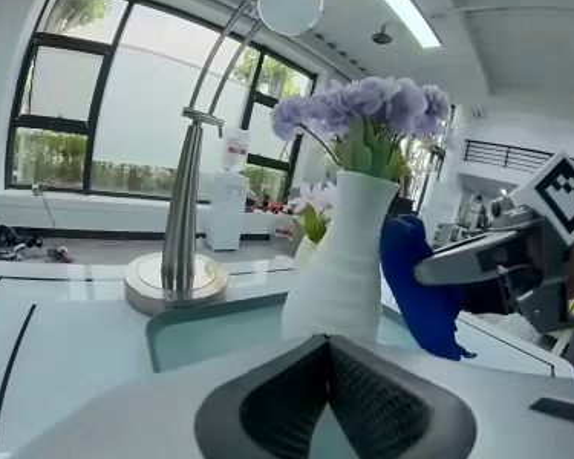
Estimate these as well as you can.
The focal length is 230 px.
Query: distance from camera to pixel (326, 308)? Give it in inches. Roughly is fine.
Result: The depth is 8 in.
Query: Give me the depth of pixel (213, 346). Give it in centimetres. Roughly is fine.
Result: It's 24 cm away.
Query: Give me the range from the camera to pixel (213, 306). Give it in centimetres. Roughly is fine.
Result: Pixel (213, 306) sits about 29 cm away.
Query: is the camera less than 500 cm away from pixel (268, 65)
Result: yes
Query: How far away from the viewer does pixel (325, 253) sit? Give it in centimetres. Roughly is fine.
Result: Close to 21 cm.
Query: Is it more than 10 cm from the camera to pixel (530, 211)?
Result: yes
